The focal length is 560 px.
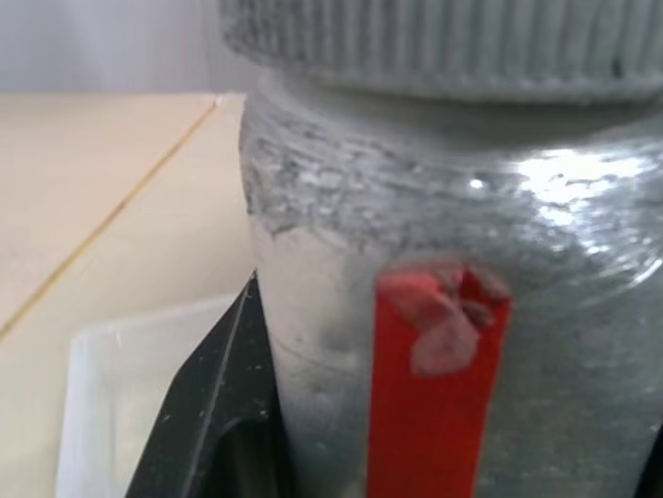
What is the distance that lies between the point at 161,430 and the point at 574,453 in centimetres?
4.3

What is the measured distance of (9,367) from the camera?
298 mm

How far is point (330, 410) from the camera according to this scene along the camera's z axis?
0.188ft

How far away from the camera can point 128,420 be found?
258mm

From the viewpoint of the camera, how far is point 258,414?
0.060m

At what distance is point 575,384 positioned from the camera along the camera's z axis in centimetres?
5.3

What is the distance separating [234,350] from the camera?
69 mm

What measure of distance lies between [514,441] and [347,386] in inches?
0.68

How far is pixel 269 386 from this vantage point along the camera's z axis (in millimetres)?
63

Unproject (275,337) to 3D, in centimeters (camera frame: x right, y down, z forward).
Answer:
(-0.6, 0.9, 6.0)

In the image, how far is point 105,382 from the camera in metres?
0.282

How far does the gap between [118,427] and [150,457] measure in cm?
21.9

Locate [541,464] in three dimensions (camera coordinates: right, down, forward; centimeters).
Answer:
(2.1, 2.2, 5.6)
